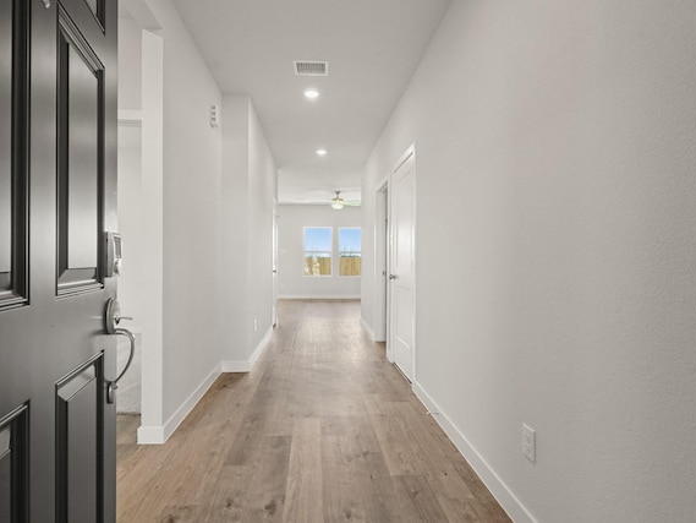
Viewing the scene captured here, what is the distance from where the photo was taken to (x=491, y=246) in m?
2.09

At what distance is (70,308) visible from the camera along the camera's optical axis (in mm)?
863

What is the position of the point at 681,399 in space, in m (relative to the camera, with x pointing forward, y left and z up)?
(1.03, -0.76, -0.32)

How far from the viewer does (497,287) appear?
2016mm

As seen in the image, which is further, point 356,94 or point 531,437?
point 356,94

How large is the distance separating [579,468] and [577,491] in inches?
2.9

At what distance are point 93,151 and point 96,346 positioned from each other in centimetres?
45

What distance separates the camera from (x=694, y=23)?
1.01 m

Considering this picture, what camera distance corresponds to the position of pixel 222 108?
13.5 feet

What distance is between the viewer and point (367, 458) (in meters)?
2.34

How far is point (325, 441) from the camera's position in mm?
2555

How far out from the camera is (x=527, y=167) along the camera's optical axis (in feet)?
5.73

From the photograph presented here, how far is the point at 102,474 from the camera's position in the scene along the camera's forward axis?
3.43 feet

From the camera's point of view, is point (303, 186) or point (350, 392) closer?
point (350, 392)

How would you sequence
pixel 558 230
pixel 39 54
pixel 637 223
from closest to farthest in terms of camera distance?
pixel 39 54 → pixel 637 223 → pixel 558 230

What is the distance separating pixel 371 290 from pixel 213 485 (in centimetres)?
453

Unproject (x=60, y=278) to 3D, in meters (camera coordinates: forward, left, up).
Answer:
(0.83, 0.55, -0.03)

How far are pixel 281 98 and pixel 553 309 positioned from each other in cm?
352

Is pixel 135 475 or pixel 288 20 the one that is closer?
pixel 135 475

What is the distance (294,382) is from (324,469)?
163 centimetres

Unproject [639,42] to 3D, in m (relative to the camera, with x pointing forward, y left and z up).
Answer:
(1.16, -0.75, 0.56)

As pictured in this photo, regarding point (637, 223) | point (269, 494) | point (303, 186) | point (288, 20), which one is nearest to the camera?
point (637, 223)

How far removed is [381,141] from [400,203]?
146 centimetres
